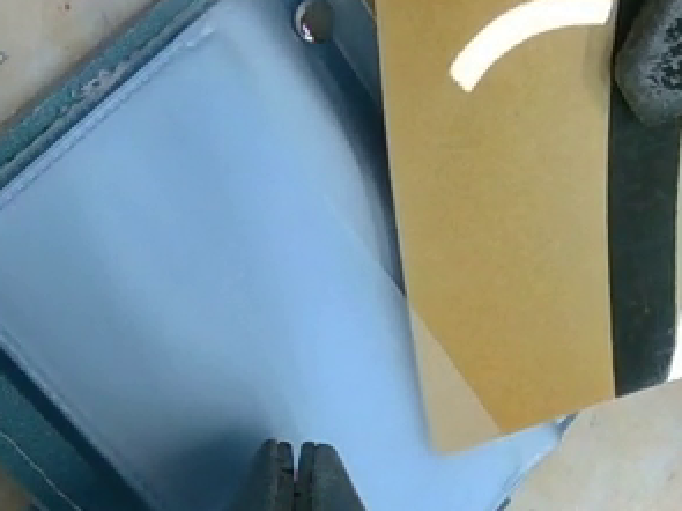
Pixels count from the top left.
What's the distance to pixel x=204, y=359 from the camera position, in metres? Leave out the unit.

0.143

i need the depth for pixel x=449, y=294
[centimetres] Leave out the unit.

16.0

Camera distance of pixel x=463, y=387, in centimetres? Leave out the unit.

16.5

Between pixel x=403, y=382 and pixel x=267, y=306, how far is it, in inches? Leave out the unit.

1.1

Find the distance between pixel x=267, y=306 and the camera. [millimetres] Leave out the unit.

149

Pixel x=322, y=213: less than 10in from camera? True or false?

true

